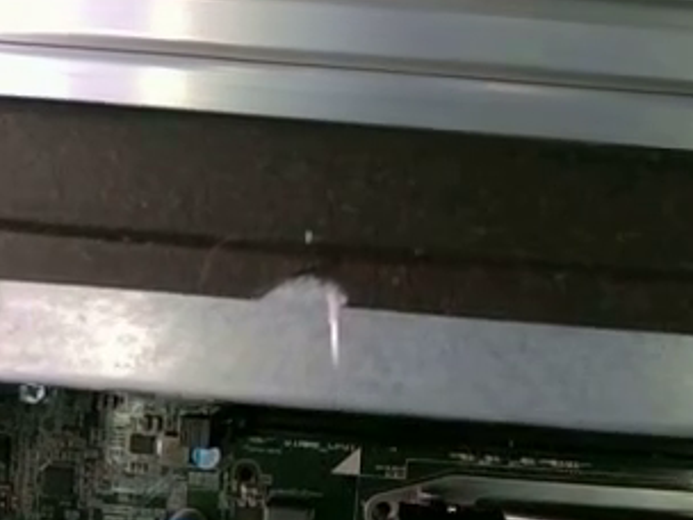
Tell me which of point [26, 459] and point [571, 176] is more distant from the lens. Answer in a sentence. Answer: Out of point [26, 459] and point [571, 176], the one further from the camera is point [26, 459].
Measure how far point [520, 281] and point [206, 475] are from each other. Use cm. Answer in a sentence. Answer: Measured point to point, point [520, 281] and point [206, 475] are 16.8 cm apart.
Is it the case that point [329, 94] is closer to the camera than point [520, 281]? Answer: No
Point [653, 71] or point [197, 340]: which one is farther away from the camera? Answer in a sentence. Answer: Comparing how far point [653, 71] and point [197, 340] are from the camera, the farther is point [653, 71].
